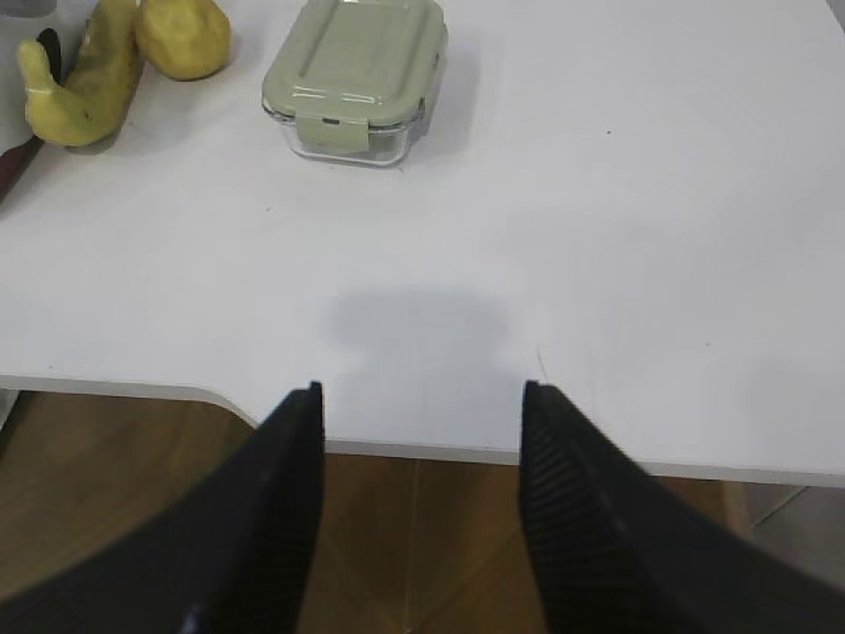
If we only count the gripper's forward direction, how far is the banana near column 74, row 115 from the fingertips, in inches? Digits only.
12.4

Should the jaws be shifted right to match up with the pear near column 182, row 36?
no

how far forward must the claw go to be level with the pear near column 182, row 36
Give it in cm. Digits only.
39.9

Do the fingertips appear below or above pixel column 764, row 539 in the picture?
above

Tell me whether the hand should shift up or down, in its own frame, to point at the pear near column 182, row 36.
up

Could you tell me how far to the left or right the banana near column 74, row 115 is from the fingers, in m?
left: 0.205

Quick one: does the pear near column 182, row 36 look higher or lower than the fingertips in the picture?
higher

